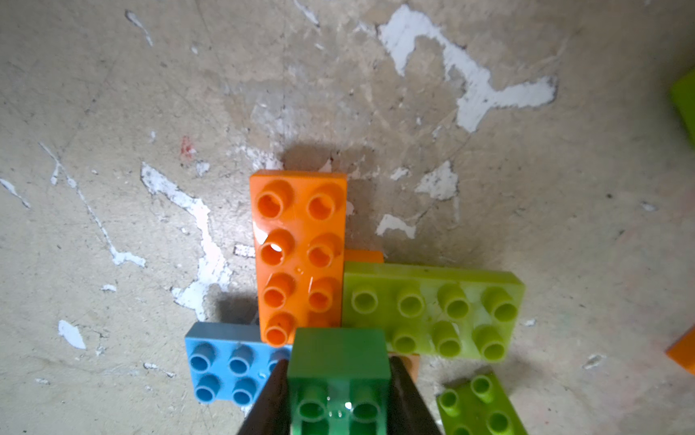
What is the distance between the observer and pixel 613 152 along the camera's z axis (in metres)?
0.10

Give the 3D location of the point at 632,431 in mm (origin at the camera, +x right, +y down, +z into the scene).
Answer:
(145, 102, 146)

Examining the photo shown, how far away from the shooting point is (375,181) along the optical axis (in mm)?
106

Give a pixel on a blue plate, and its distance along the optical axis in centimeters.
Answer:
(225, 367), 11.2 centimeters

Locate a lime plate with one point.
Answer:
[432, 308]

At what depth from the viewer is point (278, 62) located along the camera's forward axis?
0.09 m

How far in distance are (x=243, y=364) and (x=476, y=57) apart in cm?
13.8

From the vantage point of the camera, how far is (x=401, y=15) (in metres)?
0.09

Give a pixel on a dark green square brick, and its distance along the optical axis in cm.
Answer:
[338, 380], 8.2 cm

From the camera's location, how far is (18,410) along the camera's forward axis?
5.99 inches

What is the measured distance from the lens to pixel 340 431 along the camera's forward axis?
0.09 meters

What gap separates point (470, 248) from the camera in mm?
115

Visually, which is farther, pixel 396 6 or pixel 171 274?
pixel 171 274

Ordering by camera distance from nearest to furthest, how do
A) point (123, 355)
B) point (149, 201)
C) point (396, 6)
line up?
point (396, 6) < point (149, 201) < point (123, 355)

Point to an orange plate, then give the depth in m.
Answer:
[299,253], 0.094 m

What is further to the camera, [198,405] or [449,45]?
[198,405]

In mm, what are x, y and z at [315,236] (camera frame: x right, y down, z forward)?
(-11, 6, 92)

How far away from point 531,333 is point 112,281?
0.639 ft

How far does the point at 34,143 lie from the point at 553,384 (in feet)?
0.82

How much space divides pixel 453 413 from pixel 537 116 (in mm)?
121

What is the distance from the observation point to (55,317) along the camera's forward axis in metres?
0.13
